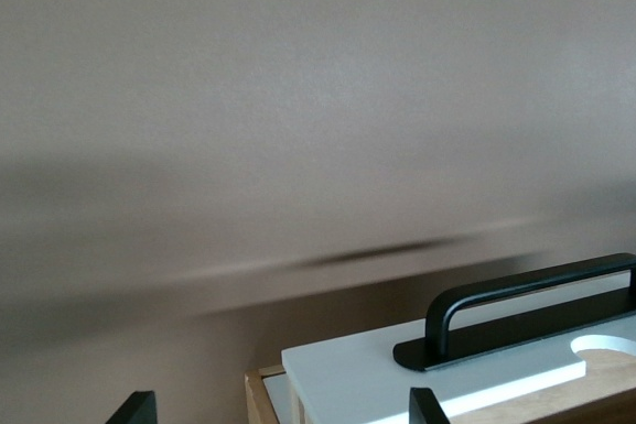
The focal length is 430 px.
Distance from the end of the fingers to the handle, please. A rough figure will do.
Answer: approx. 124 millimetres
